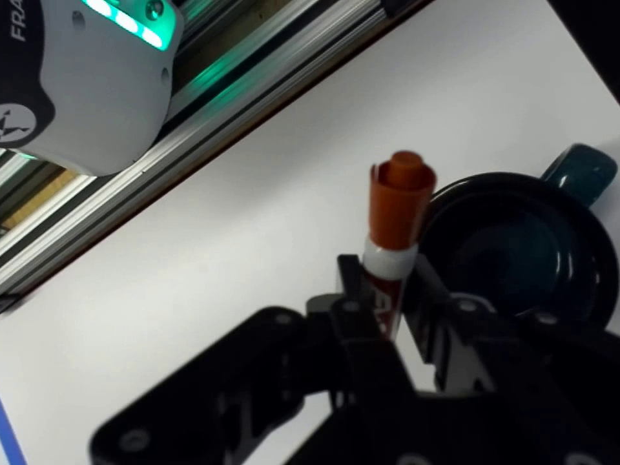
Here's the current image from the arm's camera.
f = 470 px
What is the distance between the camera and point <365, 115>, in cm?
The camera sees point <365, 115> at a depth of 35.5 cm.
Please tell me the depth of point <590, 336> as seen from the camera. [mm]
The depth of point <590, 336> is 115 mm.
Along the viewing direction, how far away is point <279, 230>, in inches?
The range from the camera to point <279, 230> is 15.0 in.
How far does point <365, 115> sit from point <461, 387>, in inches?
Point <365, 115> lies at a distance from point <461, 387> of about 10.9 in.
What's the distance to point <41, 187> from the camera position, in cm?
The depth of point <41, 187> is 42.3 cm.
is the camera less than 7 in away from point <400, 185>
yes
